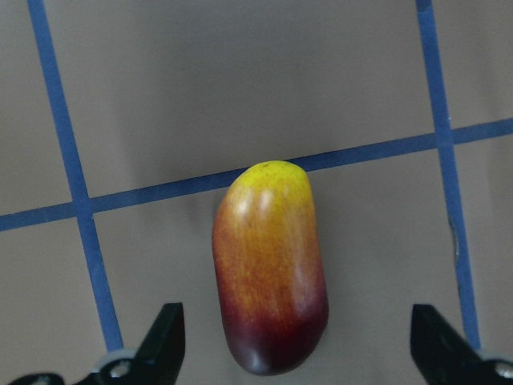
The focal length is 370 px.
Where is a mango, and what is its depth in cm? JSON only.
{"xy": [268, 264], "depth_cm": 19.2}
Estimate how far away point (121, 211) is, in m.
0.23
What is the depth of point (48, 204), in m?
0.23
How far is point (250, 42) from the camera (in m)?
0.23
